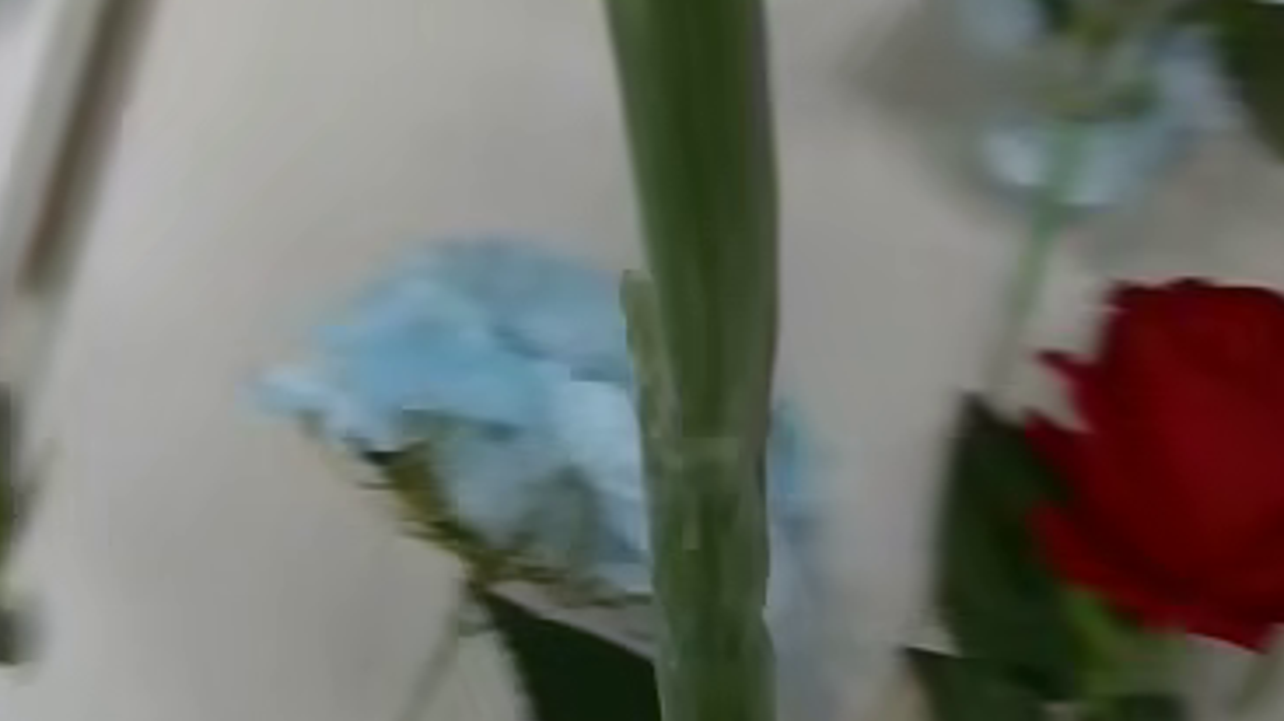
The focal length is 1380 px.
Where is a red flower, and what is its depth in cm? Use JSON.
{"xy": [1208, 460], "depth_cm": 25.8}
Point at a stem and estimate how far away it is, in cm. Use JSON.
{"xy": [425, 687], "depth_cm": 48.3}
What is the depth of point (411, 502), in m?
0.396
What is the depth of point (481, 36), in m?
0.515
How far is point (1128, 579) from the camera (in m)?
0.259
